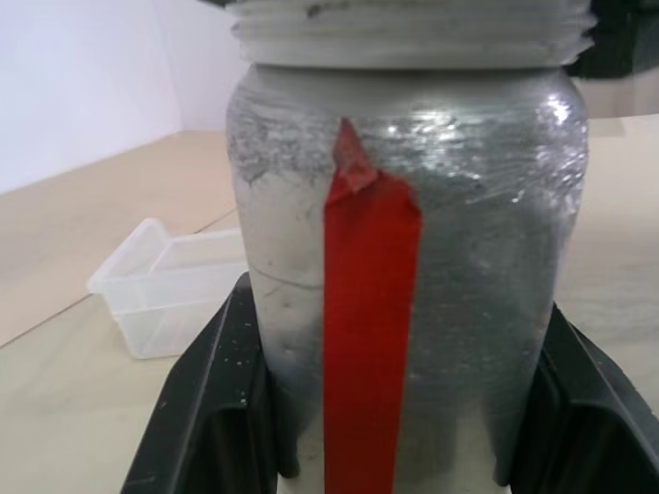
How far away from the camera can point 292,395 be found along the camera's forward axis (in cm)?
6.4

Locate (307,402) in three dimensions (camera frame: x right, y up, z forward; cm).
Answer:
(-0.3, -2.1, 6.3)

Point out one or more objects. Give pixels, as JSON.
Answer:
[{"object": "silvery-grey jar", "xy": [415, 270]}]

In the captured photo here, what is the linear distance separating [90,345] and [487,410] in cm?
24.2

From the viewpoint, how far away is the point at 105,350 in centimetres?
24.2

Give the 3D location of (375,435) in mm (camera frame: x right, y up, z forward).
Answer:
(6, -25, 60)

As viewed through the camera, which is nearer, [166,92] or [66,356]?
[66,356]

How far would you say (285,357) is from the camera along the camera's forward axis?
62 mm

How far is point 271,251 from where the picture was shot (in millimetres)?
58

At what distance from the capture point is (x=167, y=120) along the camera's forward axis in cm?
78.5

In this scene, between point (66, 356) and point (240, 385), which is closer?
point (240, 385)

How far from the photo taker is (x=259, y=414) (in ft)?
0.20

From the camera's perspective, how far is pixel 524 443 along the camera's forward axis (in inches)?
2.63

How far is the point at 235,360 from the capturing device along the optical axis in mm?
64

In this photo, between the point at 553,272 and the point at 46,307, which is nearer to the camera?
the point at 553,272

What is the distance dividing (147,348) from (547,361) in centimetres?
20.6

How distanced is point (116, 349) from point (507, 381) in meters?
0.23

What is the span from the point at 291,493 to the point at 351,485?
15 millimetres
